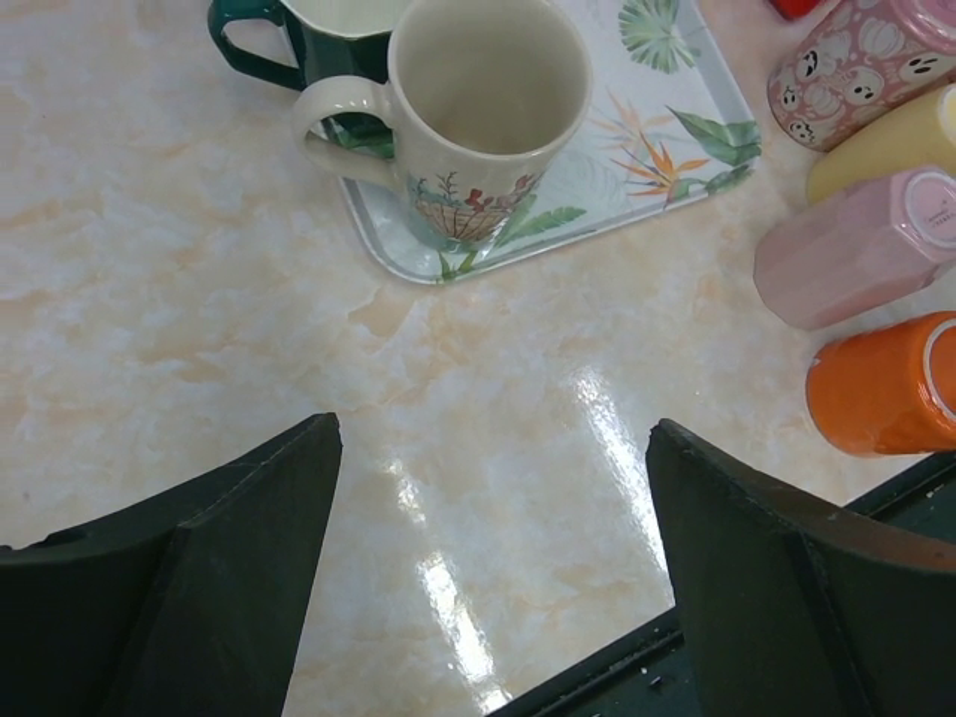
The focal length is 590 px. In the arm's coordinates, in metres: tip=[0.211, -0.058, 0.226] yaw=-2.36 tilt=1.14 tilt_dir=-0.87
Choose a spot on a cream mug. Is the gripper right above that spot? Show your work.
Cream mug: at (483, 97)
Spot straight below the gripper: (431, 480)
Gap right in the picture: about 0.017 m
Gap up in the picture: about 0.204 m
Picture right, in the arm's axes = (cos(yaw), sin(yaw)) = (cos(-2.36), sin(-2.36)) = (-0.710, -0.704)
Picture up, in the arm's axes = (-sin(yaw), cos(yaw)) = (0.704, -0.710)
Move = gap right * picture right + gap up * picture up = 0.017 * (-0.710, -0.704) + 0.204 * (0.704, -0.710) = (0.132, -0.157) m
New position = tip + move = (0.211, -0.058) + (0.132, -0.157) = (0.343, -0.215) m
Distance to move = sqrt(0.132^2 + (-0.157)^2) = 0.205 m
Lined up (within 0.02 m)? 0.205 >= 0.02, so no
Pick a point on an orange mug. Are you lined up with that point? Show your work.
Orange mug: at (882, 387)
Spot straight below the gripper: (431, 480)
Gap right in the picture: about 0.273 m
Gap up in the picture: about 0.056 m
Picture right, in the arm's axes = (cos(yaw), sin(yaw)) = (cos(-2.36), sin(-2.36)) = (-0.710, -0.704)
Picture up, in the arm's axes = (-sin(yaw), cos(yaw)) = (0.704, -0.710)
Move = gap right * picture right + gap up * picture up = 0.273 * (-0.710, -0.704) + 0.056 * (0.704, -0.710) = (-0.154, -0.232) m
New position = tip + move = (0.211, -0.058) + (-0.154, -0.232) = (0.057, -0.290) m
Distance to move = sqrt((-0.154)^2 + (-0.232)^2) = 0.278 m
Lined up (within 0.02 m)? 0.278 >= 0.02, so no
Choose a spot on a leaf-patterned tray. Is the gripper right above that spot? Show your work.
Leaf-patterned tray: at (668, 138)
Spot straight below the gripper: (431, 480)
Gap right in the picture: about 0.169 m
Gap up in the picture: about 0.252 m
Picture right, in the arm's axes = (cos(yaw), sin(yaw)) = (cos(-2.36), sin(-2.36)) = (-0.710, -0.704)
Picture up, in the arm's axes = (-sin(yaw), cos(yaw)) = (0.704, -0.710)
Move = gap right * picture right + gap up * picture up = 0.169 * (-0.710, -0.704) + 0.252 * (0.704, -0.710) = (0.057, -0.298) m
New position = tip + move = (0.211, -0.058) + (0.057, -0.298) = (0.268, -0.356) m
Distance to move = sqrt(0.057^2 + (-0.298)^2) = 0.303 m
Lined up (within 0.02 m)? 0.303 >= 0.02, so no
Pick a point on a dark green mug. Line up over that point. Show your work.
Dark green mug: at (326, 53)
Spot straight below the gripper: (431, 480)
Gap right in the picture: about -0.066 m
Gap up in the picture: about 0.203 m
Picture right, in the arm's axes = (cos(yaw), sin(yaw)) = (cos(-2.36), sin(-2.36)) = (-0.710, -0.704)
Picture up, in the arm's axes = (-sin(yaw), cos(yaw)) = (0.704, -0.710)
Move = gap right * picture right + gap up * picture up = -0.066 * (-0.710, -0.704) + 0.203 * (0.704, -0.710) = (0.190, -0.098) m
New position = tip + move = (0.211, -0.058) + (0.190, -0.098) = (0.401, -0.156) m
Distance to move = sqrt(0.190^2 + (-0.098)^2) = 0.214 m
Lined up before moving (within 0.02 m)? 0.214 >= 0.02, so no
